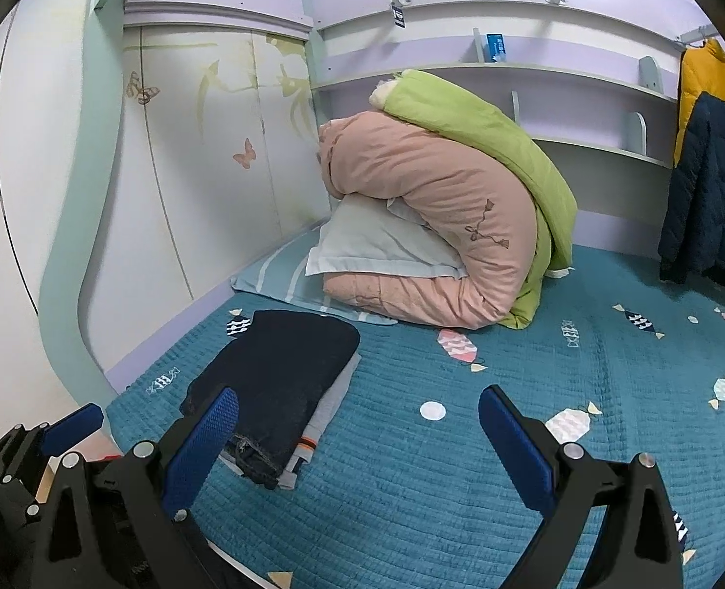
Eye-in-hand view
1. What is the direct line distance between the folded grey garment at column 329, row 408 and the point at column 238, row 441? I need it in millimeters.
164
2. What's the extra depth of the point at column 130, row 277 beyond the point at column 238, row 441? I need it in millimeters.
215
3. The folded grey garment at column 329, row 408 — depth? I need it in millimeters.
453
4. How much distance separates the camera from the point at column 458, row 495? I need it in millimeters.
322
5. Can you measure the point at column 130, row 277 to the point at column 295, row 434? I need it in millimeters.
528
6. Between the point at column 553, row 402 and the point at column 345, row 215, how much farther out is the latter? I need it in millimeters.
277
7. Depth of the point at column 295, row 434 from the viewer? I need it in millimeters.
361
8. How far from the camera would you say the point at column 548, row 463 is? I need it in millimeters.
62
